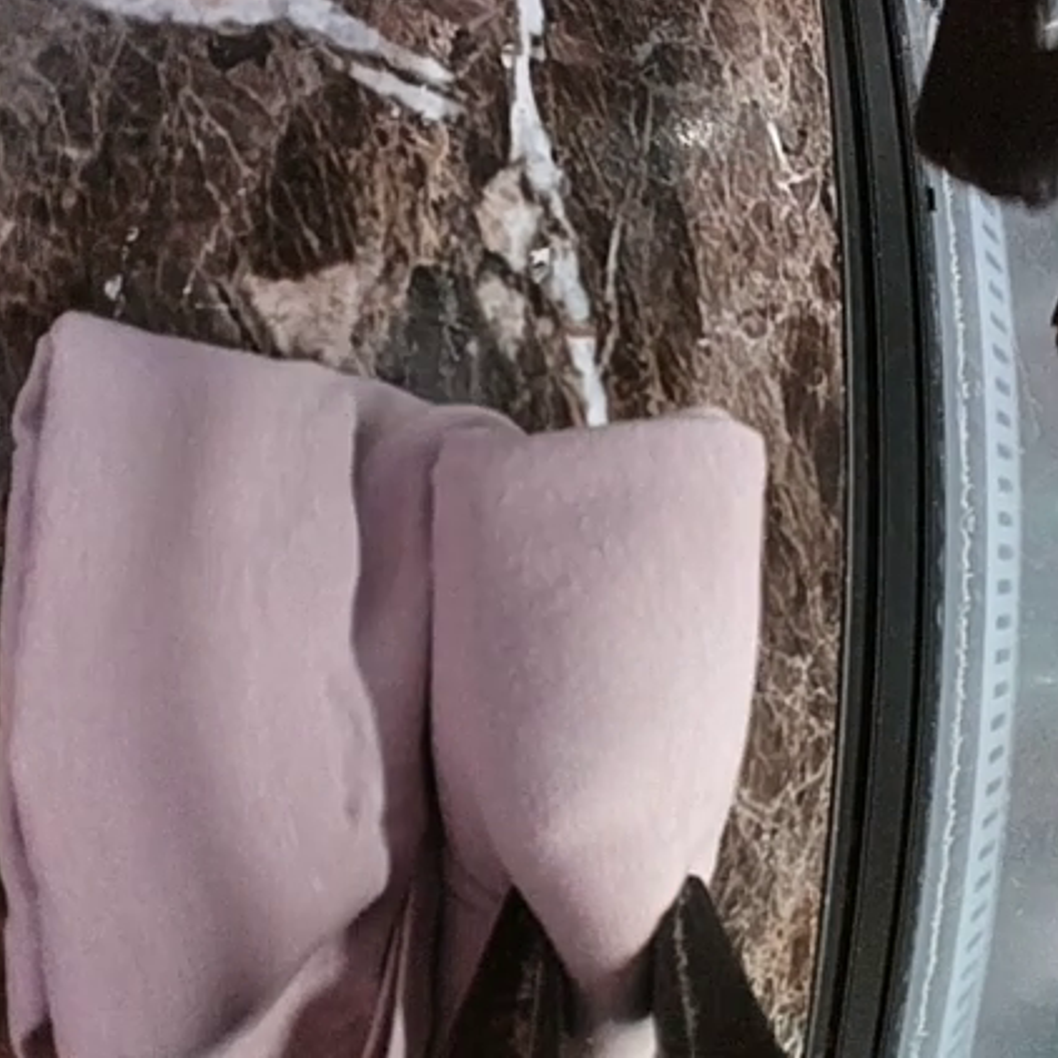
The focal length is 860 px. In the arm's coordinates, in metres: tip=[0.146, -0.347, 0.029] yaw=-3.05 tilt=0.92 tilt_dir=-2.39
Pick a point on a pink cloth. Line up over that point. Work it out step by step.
Pink cloth: pixel (244, 532)
Going straight down, the gripper lands at: (499, 871)
Offset right in the picture ≈ -0.038 m
Offset up in the picture ≈ 0.046 m
Picture right, in the arm's axes = (cos(yaw), sin(yaw)) = (cos(-3.05), sin(-3.05)) = (-0.996, -0.091)
Picture up, in the arm's axes = (-sin(yaw), cos(yaw)) = (0.091, -0.996)
Move = offset right × picture right + offset up × picture up = -0.038 × (-0.996, -0.091) + 0.046 × (0.091, -0.996) = (0.042, -0.042) m
Target = tip + move = (0.146, -0.347) + (0.042, -0.042) = (0.188, -0.389) m
Length of the move = √(0.042² + (-0.042)²) = 0.059 m
Lined up before the move (within 0.02 m)? 0.059 ≥ 0.02, so no
